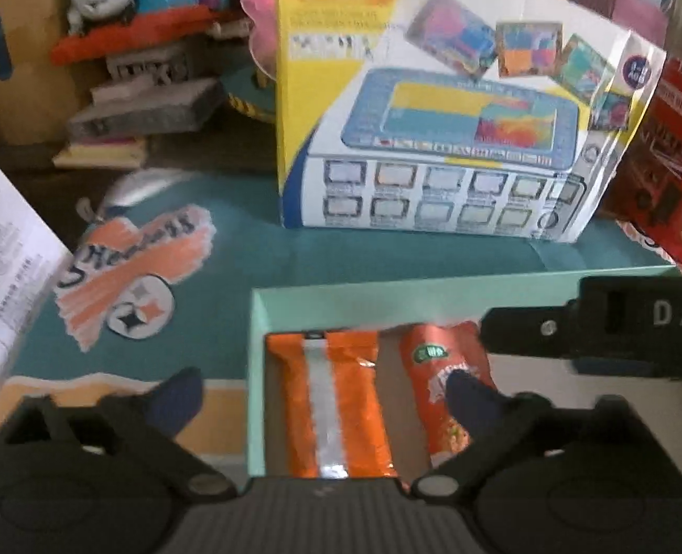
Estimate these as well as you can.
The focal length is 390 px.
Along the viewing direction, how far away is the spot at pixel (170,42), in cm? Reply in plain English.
From the lens, the spot at pixel (170,42) is about 43.2 cm away.
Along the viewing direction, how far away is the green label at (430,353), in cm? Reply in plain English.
From the lens, the green label at (430,353) is about 24.8 cm away.
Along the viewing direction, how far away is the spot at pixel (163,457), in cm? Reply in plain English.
From the lens, the spot at pixel (163,457) is about 6.5 cm away.
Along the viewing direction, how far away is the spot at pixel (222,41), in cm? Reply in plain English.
From the lens, the spot at pixel (222,41) is about 52.3 cm away.
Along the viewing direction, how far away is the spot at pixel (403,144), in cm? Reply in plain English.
From the lens, the spot at pixel (403,144) is about 28.5 cm away.
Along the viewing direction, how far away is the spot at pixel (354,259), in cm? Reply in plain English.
From the lens, the spot at pixel (354,259) is about 33.1 cm away.
